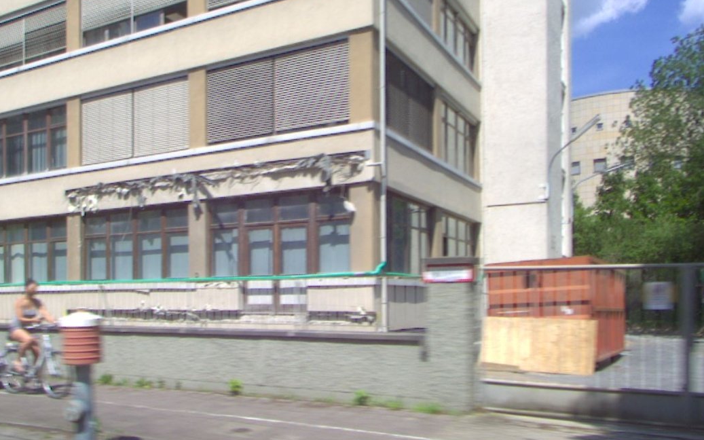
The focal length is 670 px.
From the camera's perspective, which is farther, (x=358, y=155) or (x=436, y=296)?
(x=358, y=155)

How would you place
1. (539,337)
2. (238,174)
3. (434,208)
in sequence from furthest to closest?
(434,208), (238,174), (539,337)

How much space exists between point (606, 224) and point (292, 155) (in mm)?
33641

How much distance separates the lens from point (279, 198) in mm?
20635

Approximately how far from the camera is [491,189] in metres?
29.8

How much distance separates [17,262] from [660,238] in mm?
35958

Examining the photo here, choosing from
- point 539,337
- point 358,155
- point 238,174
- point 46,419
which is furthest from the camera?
point 238,174

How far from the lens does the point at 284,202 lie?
20788mm

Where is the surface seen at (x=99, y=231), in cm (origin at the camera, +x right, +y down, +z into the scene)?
(-947, 37, 2413)

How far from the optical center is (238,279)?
20.6 meters

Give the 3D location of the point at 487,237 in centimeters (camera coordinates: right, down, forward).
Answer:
(569, 77, 2960)

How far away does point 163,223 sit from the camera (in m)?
22.4

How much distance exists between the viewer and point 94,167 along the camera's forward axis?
77.6ft

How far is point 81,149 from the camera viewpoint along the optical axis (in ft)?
79.5

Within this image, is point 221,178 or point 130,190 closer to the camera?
point 221,178

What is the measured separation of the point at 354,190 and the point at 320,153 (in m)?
1.55

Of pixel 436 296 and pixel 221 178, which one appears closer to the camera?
pixel 436 296

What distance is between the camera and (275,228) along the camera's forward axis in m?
20.5

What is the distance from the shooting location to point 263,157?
67.9 feet

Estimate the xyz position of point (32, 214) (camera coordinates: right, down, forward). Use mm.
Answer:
(-12539, -282, 24985)

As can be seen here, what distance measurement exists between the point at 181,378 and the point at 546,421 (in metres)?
5.44

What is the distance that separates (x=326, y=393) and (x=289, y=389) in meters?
0.59

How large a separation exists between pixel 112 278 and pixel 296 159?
8727 mm
